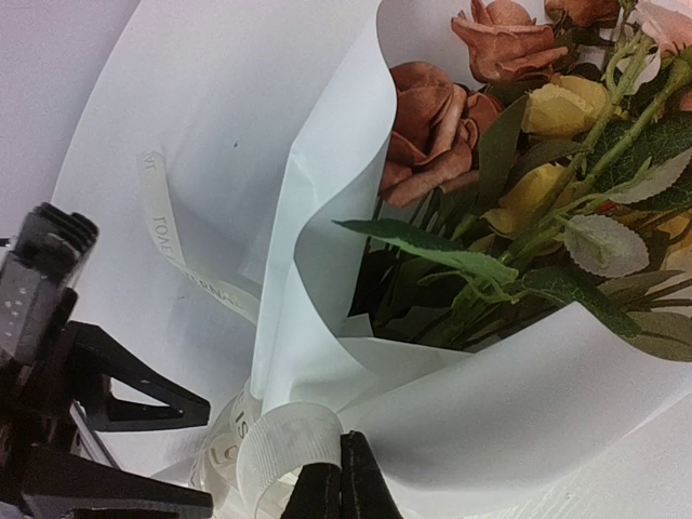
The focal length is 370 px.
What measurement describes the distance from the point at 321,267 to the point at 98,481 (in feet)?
0.383

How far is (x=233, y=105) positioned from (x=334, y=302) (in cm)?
21.6

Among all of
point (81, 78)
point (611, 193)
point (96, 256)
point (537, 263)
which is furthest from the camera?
point (81, 78)

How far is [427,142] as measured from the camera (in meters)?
0.113

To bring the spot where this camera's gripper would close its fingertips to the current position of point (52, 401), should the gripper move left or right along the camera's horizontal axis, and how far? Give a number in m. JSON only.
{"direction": "left", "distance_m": 0.124}

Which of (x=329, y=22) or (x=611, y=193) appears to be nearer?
(x=611, y=193)

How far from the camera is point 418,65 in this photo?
0.113m

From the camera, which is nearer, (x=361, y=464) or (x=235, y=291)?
(x=361, y=464)

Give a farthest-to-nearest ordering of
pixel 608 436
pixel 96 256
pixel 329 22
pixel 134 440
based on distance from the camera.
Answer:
pixel 96 256
pixel 134 440
pixel 329 22
pixel 608 436

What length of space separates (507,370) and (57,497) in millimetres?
147

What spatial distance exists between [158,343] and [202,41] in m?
0.273

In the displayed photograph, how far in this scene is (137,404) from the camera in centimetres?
18.2

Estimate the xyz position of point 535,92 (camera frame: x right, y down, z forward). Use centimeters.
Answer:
(7.5, -6.4, 11.8)

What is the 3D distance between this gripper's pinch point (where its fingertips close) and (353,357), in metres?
0.025

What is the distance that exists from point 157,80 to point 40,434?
1.103ft

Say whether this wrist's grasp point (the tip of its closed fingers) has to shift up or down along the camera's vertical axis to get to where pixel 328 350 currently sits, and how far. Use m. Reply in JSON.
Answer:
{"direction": "up", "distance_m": 0.028}

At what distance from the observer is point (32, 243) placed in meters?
0.087

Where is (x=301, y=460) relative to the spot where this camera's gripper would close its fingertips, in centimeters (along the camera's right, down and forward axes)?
(-1.0, -0.7, -2.0)

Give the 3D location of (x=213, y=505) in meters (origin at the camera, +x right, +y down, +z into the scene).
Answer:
(-0.053, 0.104, 0.129)

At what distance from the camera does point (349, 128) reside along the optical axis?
10.3cm

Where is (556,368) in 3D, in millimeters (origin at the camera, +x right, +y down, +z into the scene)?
(47, 23, 69)

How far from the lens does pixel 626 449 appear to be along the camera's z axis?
0.413 feet

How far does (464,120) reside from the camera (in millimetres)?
116

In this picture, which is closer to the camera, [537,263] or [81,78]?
[537,263]

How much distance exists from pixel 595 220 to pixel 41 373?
0.217 metres

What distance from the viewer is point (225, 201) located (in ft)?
0.820

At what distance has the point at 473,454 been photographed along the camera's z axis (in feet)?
0.259
